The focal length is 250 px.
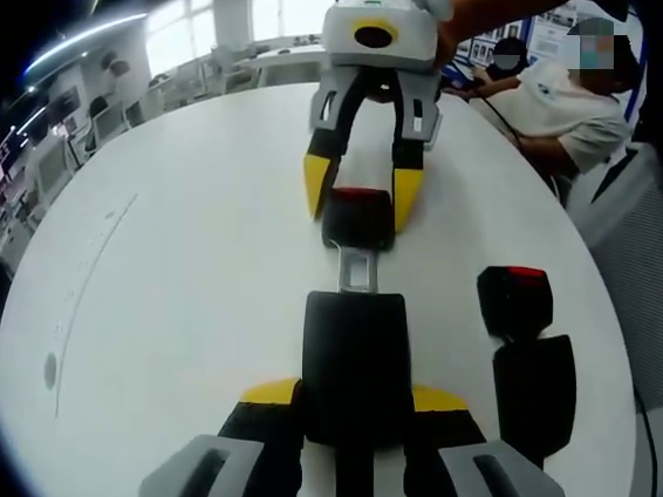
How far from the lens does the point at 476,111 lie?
16.54 inches

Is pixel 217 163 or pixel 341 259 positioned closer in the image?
pixel 341 259

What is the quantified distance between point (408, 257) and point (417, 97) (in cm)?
12.3

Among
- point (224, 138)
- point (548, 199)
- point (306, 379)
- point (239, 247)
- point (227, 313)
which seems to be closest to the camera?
point (306, 379)

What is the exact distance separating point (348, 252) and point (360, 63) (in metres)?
0.144

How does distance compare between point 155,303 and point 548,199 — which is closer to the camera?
point 155,303

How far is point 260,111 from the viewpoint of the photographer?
15.15 inches

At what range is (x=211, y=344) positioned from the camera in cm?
13.5

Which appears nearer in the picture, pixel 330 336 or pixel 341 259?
pixel 330 336

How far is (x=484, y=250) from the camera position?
17.4 cm

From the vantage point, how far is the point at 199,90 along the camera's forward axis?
252.2 centimetres

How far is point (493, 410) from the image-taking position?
0.098 m

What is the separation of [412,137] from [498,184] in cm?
15.3

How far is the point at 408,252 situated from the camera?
17.4 centimetres

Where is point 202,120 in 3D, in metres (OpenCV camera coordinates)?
(-0.266, -0.264, 0.404)

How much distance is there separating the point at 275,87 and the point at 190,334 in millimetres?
596

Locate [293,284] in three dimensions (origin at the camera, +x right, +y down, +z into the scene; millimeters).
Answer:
(-25, 23, 161)

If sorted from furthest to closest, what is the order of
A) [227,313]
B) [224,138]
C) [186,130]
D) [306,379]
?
[186,130] > [224,138] > [227,313] > [306,379]

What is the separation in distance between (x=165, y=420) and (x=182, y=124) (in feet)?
1.747

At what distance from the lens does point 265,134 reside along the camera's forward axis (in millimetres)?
313

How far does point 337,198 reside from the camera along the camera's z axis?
0.173 m

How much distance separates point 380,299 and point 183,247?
17.1 centimetres

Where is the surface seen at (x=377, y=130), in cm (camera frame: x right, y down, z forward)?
(6.1, -16.3, 30.8)
